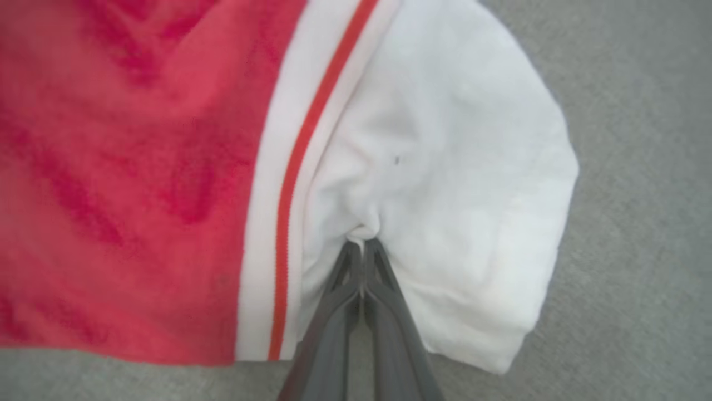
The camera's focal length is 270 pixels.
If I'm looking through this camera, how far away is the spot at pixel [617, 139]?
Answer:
0.113 meters
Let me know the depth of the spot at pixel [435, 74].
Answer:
0.092 meters
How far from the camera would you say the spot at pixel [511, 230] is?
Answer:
0.091 meters
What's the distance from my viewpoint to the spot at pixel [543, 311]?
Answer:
0.100 meters
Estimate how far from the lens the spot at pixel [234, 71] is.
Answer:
0.092 meters
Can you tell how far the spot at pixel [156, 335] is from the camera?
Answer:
0.088 meters
